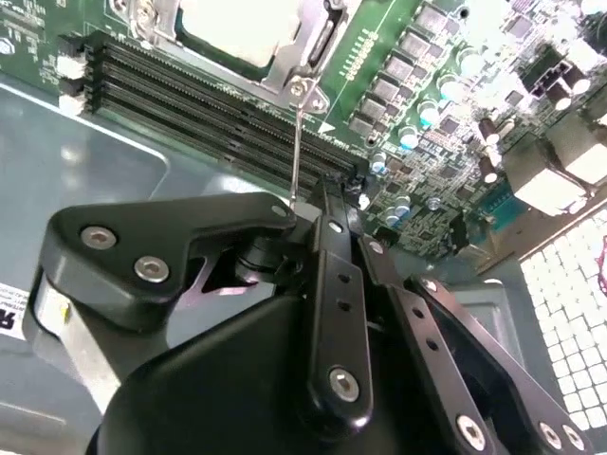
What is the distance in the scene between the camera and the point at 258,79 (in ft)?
0.548

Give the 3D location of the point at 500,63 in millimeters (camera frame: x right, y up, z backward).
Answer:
(81, 66, -151)

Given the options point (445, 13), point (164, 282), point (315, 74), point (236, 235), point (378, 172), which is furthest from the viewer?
point (378, 172)

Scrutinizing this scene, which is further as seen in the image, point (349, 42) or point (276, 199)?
point (349, 42)

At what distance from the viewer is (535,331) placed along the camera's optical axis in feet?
0.513

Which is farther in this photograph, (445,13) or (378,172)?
(378,172)

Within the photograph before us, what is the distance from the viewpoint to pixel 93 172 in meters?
0.180

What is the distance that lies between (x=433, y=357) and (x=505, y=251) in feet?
0.442

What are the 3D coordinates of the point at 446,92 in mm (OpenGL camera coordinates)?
(60, 55, -155)

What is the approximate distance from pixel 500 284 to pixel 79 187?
0.205 m

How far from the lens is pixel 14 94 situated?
18.8 cm

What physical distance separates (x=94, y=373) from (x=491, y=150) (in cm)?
18.2

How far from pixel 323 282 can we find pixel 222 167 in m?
0.143

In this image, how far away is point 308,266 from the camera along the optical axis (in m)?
0.098

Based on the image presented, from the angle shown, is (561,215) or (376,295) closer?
(376,295)

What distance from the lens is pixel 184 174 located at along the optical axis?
0.203m

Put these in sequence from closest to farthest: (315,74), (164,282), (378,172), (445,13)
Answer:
(164,282) → (445,13) → (315,74) → (378,172)

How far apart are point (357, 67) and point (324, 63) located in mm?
15

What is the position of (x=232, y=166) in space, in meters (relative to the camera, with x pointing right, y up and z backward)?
(-0.038, 0.033, -0.210)

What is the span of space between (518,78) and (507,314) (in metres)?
0.103

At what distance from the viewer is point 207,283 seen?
0.334ft

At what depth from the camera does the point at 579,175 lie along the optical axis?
151 mm

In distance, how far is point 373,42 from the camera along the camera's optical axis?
0.153 metres
